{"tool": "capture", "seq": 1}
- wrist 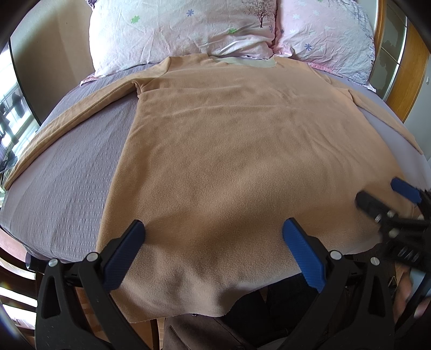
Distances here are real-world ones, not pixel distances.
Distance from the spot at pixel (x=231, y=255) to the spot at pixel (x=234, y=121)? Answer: 138 millimetres
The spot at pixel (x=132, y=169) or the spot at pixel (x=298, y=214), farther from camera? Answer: The spot at pixel (x=132, y=169)
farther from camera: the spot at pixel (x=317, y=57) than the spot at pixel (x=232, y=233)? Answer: Yes
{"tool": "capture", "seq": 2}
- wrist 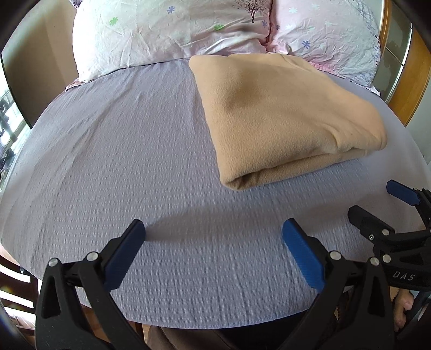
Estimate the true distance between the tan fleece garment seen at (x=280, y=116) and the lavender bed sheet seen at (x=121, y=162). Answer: 155 millimetres
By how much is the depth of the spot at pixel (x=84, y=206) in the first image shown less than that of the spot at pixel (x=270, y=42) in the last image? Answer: 187 millimetres
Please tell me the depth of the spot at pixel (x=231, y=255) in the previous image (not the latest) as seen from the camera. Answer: 102 millimetres
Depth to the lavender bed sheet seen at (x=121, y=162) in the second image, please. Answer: 152 millimetres
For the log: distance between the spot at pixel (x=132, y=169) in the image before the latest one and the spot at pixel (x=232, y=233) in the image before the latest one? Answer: 103 millimetres
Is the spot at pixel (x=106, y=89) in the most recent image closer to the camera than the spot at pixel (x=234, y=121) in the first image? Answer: No
